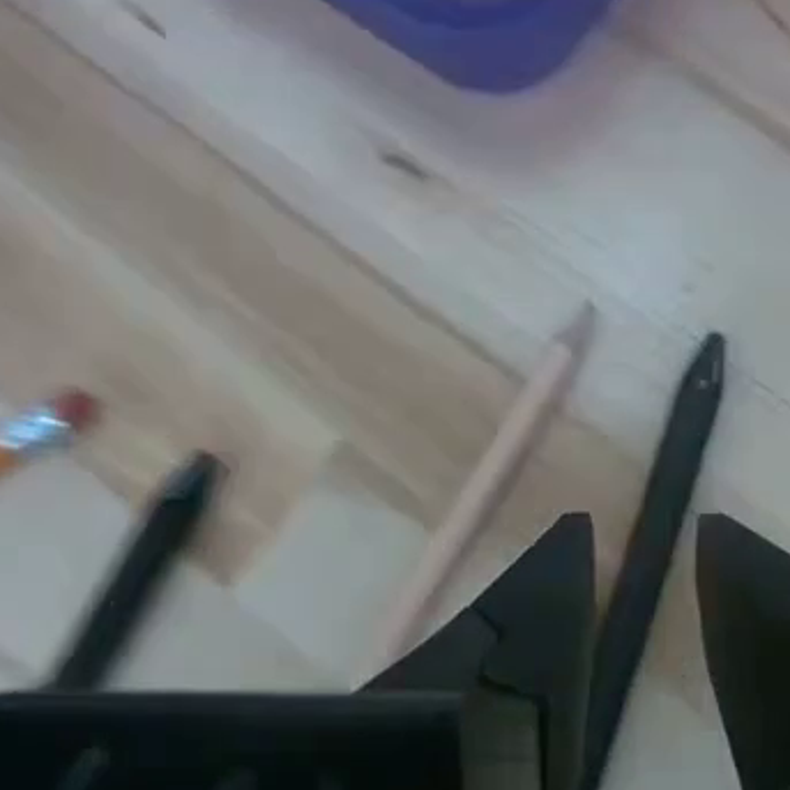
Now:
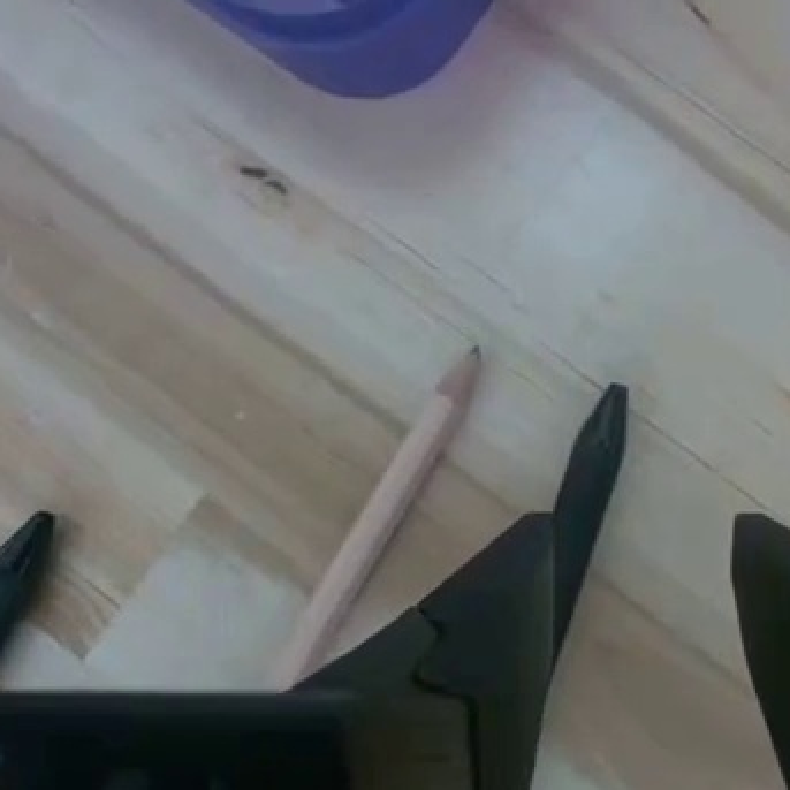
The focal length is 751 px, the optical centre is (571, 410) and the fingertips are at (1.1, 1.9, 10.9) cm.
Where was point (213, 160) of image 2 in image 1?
[359, 151]
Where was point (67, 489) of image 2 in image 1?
[221, 432]
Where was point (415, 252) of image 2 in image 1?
[534, 226]
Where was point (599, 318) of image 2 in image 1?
[697, 281]
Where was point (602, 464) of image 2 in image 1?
[702, 406]
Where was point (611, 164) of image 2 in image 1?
[707, 150]
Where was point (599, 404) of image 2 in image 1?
[701, 352]
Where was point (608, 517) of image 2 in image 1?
[708, 454]
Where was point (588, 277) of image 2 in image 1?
[687, 246]
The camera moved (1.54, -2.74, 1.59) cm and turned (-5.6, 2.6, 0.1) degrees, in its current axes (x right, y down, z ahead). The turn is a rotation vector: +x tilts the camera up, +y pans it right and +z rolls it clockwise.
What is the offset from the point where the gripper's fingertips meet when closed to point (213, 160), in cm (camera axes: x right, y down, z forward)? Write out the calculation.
Match in image 1: (359, 151)
Lens distortion: small
Corrected for the turn = (359, 151) rotated by (5.6, -2.6, -0.1) degrees = (312, 62)
Disparity in x = 312 − 213 = 99 px
Pixels from centre = 312 − 571 = -259 px
Depth = (focal length × move right − pixels from centre × move ahead) / disparity = (751 × 1.54 − (-259) × 1.59) / 99 = (1156.54 − (-411.81)) / 99 = 1568.35 / 99 = 15.8 cm
Right of the camera ≈ -7.7 cm
Down from the camera ≈ -5.4 cm
From the fingertips = (right, down, depth) − fingertips = (-7.7, -5.4, 15.8) − (1.1, 1.9, 10.9) = (-8.8, -7.3, 4.9) cm
Would closing now pinch that exact spot? no
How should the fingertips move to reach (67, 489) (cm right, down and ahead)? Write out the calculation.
Match in image 1: (221, 432)
Lens distortion: small
Corrected for the turn = (221, 432) rotated by (5.6, -2.6, -0.1) degrees = (178, 359)
Disparity in y = 359 − 489 = -130 px
Pixels from centre = 359 − 410 = -51 px
Depth = (focal length × move down − pixels from centre × move ahead) / disparity = (751 × (-2.74) − (-51) × 1.59) / (-130) = (-2057.74 − (-81.09)) / (-130) = -1976.65 / (-130) = 15.2 cm
Right of the camera = (x − centre x) × depth / focal length = (67 − 571) × 15.2 / 751 = -10.2 cm
Down from the camera = (y − centre y) × depth / focal length = (489 − 410) × 15.2 / 751 = 1.6 cm
From the fingertips = (right, down, depth) − fingertips = (-10.2, 1.6, 15.2) − (1.1, 1.9, 10.9) = (-11.3, -0.3, 4.3) cm
Would closing now pinch that exact spot? no
